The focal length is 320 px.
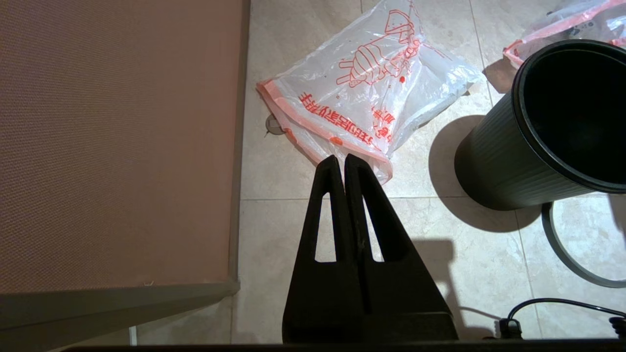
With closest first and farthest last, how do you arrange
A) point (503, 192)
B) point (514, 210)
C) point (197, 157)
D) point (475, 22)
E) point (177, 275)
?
point (177, 275)
point (197, 157)
point (503, 192)
point (514, 210)
point (475, 22)

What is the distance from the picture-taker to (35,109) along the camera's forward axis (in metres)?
0.196

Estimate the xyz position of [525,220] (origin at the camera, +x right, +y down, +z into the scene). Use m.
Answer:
(0.460, 0.090, 0.693)

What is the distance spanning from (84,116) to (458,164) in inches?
26.78

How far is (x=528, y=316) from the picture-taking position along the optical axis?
635 millimetres

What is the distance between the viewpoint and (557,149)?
647 mm

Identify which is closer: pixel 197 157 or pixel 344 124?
pixel 197 157

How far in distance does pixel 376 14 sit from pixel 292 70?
0.884 feet

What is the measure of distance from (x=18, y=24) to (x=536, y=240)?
849 millimetres

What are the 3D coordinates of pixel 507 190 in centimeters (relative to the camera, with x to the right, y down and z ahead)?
(35.4, 2.0, 58.3)

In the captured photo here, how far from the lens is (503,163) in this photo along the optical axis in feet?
1.764

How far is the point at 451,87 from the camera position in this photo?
2.336 ft

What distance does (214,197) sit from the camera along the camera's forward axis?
51.8 centimetres

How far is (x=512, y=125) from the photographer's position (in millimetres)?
485

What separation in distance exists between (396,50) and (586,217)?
0.567m

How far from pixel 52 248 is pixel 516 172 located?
598mm

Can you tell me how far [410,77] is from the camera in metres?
0.743

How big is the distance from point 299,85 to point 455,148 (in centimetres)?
39.2

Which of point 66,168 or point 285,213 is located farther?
point 285,213

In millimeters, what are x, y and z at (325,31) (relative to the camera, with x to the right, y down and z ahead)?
(27, -396, 846)

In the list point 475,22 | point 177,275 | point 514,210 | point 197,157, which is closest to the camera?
point 177,275

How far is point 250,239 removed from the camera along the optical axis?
648 mm

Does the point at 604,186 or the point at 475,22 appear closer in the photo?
the point at 604,186
